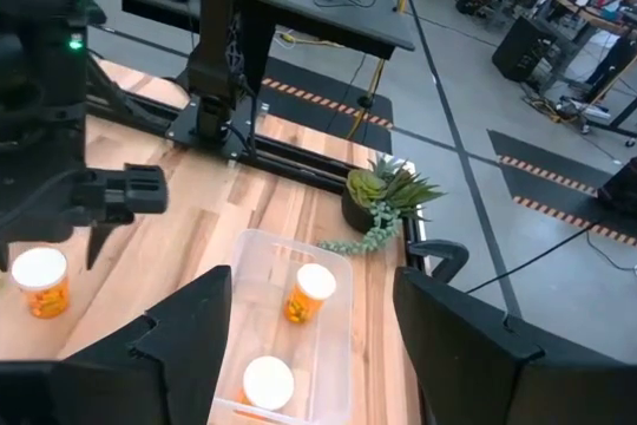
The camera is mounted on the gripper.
Question: Compute the distance from the fingertips to the small medicine bottle @ 39,266. Round it.
Answer: Measured at the fingertips, my distance to the small medicine bottle @ 39,266 is 35 cm.

Question: Compute the distance from the fingertips to the white cap @ 267,378. Round it.
Answer: Measured at the fingertips, my distance to the white cap @ 267,378 is 27 cm.

